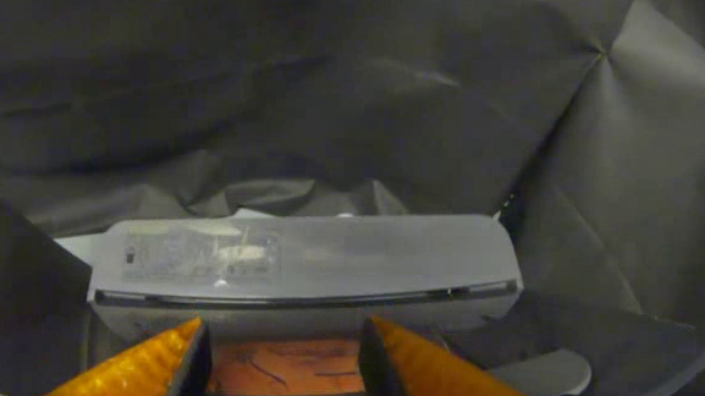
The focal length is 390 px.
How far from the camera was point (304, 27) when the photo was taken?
0.49 m

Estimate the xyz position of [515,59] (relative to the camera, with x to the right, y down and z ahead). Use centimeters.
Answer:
(24.9, -22.7, 51.5)

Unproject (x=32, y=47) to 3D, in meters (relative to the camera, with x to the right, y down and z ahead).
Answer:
(-0.458, -0.248, 0.386)

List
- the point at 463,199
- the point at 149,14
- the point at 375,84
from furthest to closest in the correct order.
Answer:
the point at 463,199, the point at 375,84, the point at 149,14

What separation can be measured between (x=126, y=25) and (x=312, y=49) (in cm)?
26.9

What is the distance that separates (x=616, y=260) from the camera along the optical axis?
1.715ft

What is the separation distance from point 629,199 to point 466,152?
315mm

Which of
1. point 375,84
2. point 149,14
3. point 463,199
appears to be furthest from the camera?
point 463,199

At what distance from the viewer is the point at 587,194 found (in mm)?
556

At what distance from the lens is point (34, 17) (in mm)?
340

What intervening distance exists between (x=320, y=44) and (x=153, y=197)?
752 mm

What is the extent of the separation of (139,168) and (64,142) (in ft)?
0.80

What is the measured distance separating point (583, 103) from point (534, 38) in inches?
5.50

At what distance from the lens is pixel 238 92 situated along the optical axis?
59.9cm

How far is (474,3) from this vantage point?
1.484 feet

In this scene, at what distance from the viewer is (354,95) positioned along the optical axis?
61.5cm

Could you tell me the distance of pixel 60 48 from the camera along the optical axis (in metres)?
0.41

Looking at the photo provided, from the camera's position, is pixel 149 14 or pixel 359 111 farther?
pixel 359 111

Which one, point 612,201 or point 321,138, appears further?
point 321,138

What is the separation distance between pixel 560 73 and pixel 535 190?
0.842ft

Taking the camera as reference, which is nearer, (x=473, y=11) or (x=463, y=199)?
(x=473, y=11)

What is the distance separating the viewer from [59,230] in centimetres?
98.3

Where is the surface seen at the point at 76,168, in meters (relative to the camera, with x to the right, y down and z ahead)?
(-0.649, -0.072, 0.764)
